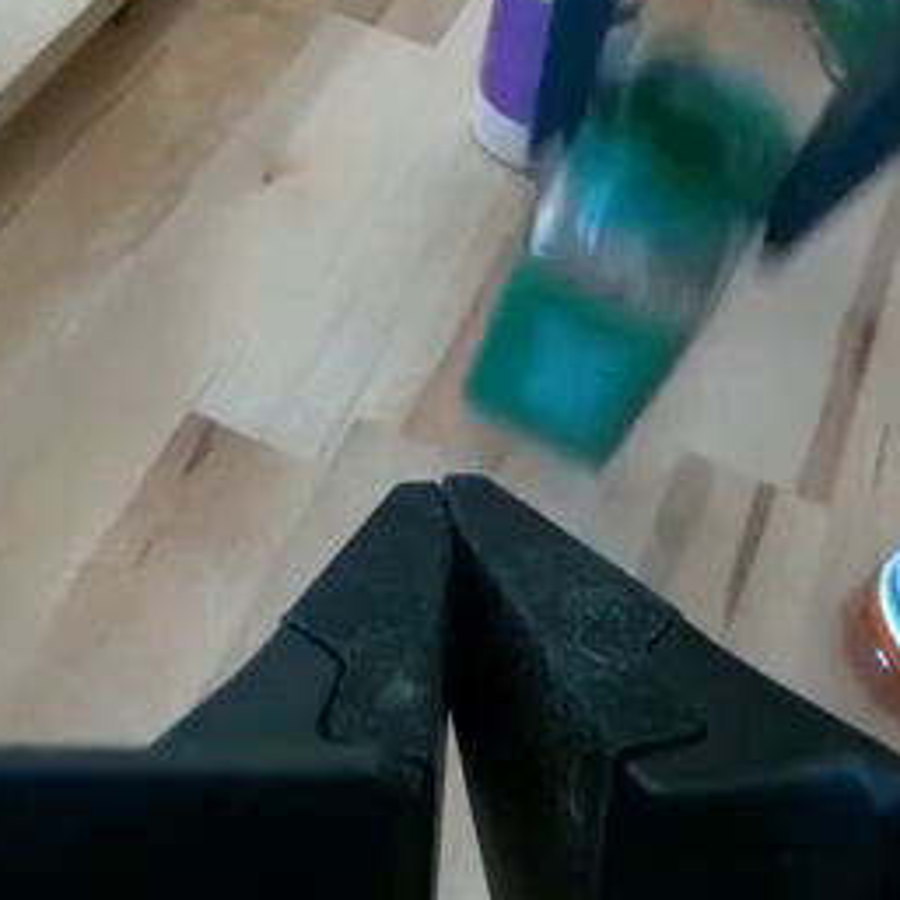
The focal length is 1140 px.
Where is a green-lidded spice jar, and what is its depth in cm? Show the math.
Location: (653, 197)
Edges: (538, 205), (715, 298)
Apparent size = √((715 − 538)² + (298 − 205)²) = 200 px
Real size ≈ 3.9 cm
Depth = focal length × real size / apparent size = 1140 × 3.9 / 200 = 22.2 cm
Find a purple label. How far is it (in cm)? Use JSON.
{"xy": [520, 12], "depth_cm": 34.8}
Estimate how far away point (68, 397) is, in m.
0.332
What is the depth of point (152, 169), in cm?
38.7
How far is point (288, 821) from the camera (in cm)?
3.4
